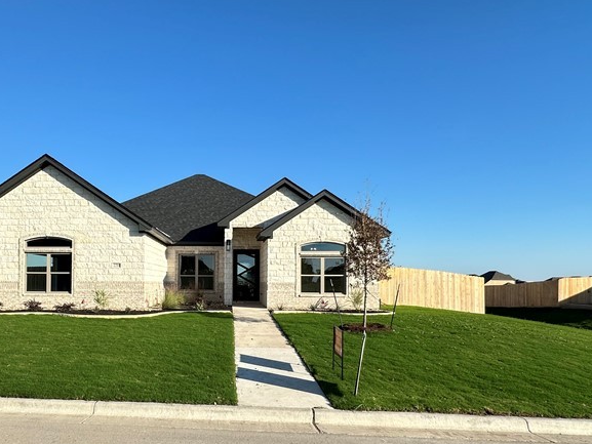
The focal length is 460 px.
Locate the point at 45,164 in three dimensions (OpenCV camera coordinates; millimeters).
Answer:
(-10343, -2416, 17645)

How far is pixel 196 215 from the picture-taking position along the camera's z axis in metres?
24.2

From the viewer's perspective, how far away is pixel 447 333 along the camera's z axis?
47.0 feet

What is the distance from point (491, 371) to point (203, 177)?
22.4m

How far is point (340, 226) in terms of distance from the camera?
19.7m

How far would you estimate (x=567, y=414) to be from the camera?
7713mm

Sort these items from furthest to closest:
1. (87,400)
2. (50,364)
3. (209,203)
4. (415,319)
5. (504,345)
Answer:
1. (209,203)
2. (415,319)
3. (504,345)
4. (50,364)
5. (87,400)

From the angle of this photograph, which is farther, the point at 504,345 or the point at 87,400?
the point at 504,345

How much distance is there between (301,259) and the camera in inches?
765

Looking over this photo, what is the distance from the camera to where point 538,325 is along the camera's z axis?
59.0ft

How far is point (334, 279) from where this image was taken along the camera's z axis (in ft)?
64.1

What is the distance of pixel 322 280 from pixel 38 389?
13736 mm

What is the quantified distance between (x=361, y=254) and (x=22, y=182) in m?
13.8

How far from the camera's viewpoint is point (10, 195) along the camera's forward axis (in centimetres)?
1733

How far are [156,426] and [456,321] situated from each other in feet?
44.1

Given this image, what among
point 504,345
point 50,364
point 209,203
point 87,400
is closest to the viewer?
point 87,400

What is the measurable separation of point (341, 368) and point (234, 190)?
1992 cm

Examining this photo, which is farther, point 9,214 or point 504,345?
point 9,214

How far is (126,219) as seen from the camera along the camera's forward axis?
18.0 m

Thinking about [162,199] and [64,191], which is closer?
[64,191]

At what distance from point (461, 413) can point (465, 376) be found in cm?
215

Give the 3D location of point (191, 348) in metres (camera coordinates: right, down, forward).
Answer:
(-2.61, 3.13, 10.81)

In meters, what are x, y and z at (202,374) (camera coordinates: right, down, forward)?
(-1.84, 3.01, 8.55)
